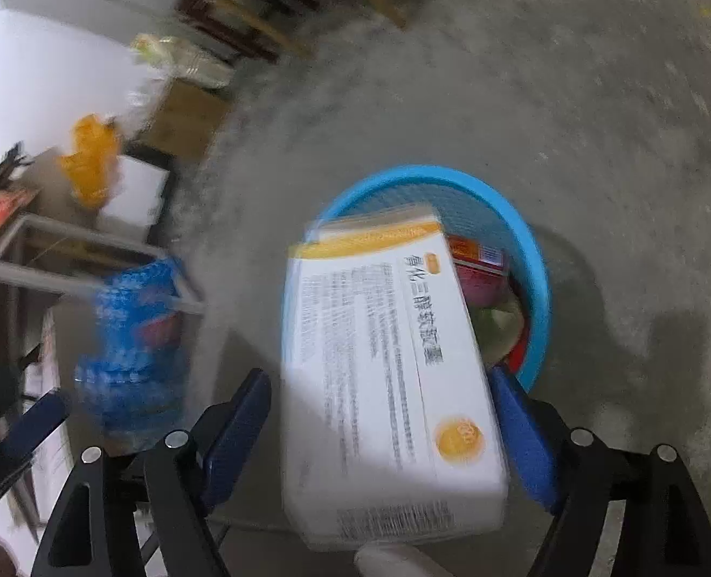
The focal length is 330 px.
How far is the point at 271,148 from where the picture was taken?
0.812 meters

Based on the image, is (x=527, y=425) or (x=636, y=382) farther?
(x=636, y=382)

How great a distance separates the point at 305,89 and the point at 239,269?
1.683 feet

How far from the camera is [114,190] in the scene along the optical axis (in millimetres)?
1163

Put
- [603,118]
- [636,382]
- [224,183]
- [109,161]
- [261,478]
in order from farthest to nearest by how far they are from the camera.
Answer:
[109,161], [224,183], [261,478], [603,118], [636,382]

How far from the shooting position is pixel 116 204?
118.6cm

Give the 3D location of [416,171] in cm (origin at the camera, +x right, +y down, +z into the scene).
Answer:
(4.9, -9.6, 25.7)

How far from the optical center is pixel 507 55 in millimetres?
424

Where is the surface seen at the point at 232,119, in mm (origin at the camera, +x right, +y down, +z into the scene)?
(-462, -617, 1046)

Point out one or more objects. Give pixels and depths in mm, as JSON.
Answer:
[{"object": "white-and-yellow medicine box", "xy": [380, 378], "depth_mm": 96}]

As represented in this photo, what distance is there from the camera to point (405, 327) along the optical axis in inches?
4.08

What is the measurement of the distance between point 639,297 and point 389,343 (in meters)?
0.370

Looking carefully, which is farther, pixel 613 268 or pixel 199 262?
pixel 199 262

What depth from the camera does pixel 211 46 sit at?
1075 mm

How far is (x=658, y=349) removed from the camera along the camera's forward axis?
0.259m

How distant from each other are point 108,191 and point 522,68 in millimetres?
1591

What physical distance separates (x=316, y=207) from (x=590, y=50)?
0.600 metres

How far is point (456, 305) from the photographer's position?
105 mm
